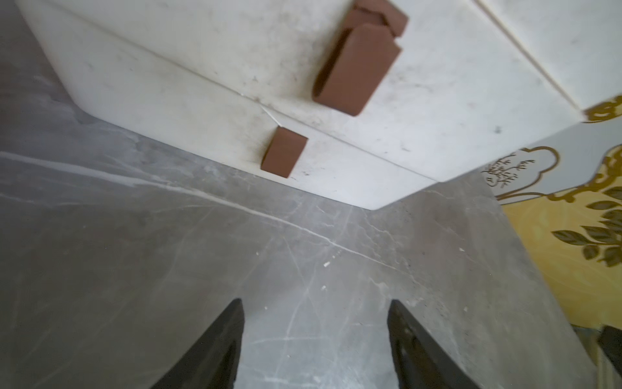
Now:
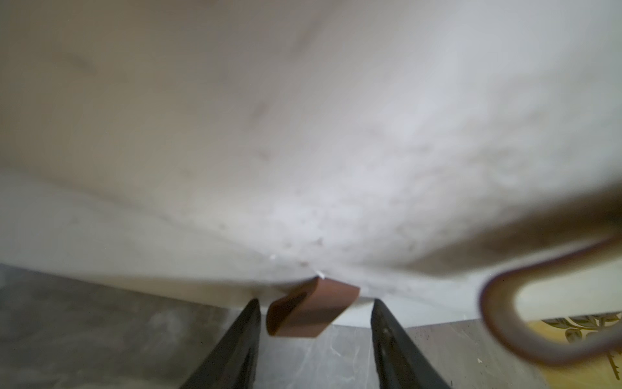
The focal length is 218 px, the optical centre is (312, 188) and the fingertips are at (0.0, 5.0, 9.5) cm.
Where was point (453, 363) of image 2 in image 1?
[430, 248]
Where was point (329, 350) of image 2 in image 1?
[316, 207]
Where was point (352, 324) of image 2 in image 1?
[334, 198]
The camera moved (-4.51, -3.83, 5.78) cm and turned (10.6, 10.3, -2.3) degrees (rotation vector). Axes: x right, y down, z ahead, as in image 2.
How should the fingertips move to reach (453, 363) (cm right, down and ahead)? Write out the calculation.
Same point in image 1: (430, 248)
Lens distortion: small
Without the rotation = (430, 248) rotated by (-10.6, -10.3, 2.3) degrees = (386, 292)
Shift in y = 292 − 363 = -71 px
Pixels from centre = 292 − 188 = 104 px
Depth = (focal length × move down − pixels from centre × move ahead) ÷ shift = (218 × (-3.83) − 104 × 5.78) ÷ (-71) = (-834.94 − 601.12) ÷ (-71) = -1436.06 ÷ (-71) = 20.2 cm
Right of the camera ≈ 13.0 cm
Down from the camera ≈ 15.2 cm
From the fingertips = (right, down, depth) − fingertips = (13.0, 15.2, 20.2) − (0.0, 5.0, 9.5) = (13.0, 10.2, 10.7) cm
Between the fingers? no
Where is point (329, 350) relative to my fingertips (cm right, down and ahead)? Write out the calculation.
Same point in image 1: (316, 207)
Lens distortion: small, but non-square pixels can throw off triangulation
Estimated depth ≈ 13.0 cm
Right of the camera ≈ 1.0 cm
Down from the camera ≈ 9.1 cm
From the fingertips = (right, down, depth) − fingertips = (1.0, 9.1, 13.0) − (0.0, 5.0, 9.5) = (1.0, 4.1, 3.5) cm
Between the fingers? no
